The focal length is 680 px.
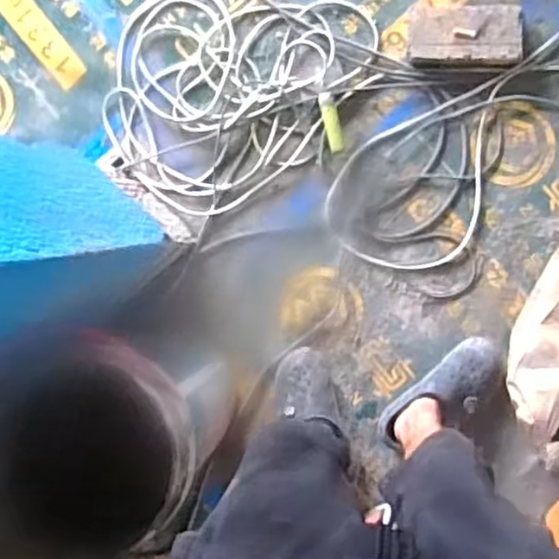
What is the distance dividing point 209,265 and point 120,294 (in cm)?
19.5

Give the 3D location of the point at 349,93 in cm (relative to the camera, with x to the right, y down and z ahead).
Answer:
(13.6, -36.1, 128.2)

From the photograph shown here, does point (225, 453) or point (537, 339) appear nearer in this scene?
point (537, 339)

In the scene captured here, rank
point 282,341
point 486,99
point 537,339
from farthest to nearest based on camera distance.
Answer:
1. point 282,341
2. point 486,99
3. point 537,339

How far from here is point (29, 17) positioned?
1.437m

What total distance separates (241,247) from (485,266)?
0.493m

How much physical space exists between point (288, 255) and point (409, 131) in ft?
1.169

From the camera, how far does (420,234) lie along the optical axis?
1.286m

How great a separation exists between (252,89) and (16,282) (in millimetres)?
607

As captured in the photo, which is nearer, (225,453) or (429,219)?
(429,219)

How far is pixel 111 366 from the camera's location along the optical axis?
1.506 m

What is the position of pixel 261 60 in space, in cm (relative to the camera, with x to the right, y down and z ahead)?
(-3.6, -43.9, 132.9)

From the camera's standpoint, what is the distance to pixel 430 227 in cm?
128.2

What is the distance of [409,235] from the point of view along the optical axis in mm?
1279

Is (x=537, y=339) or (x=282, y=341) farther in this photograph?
(x=282, y=341)

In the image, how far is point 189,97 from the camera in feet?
4.487

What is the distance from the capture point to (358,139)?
1.304m

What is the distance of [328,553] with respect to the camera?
612 mm

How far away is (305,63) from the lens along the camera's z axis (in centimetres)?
128.5

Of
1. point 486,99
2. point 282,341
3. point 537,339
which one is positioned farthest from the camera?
point 282,341

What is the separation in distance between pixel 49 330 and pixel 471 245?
0.872 metres

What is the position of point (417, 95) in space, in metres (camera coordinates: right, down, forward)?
(0.264, -0.352, 1.250)

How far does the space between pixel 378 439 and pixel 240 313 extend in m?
0.376
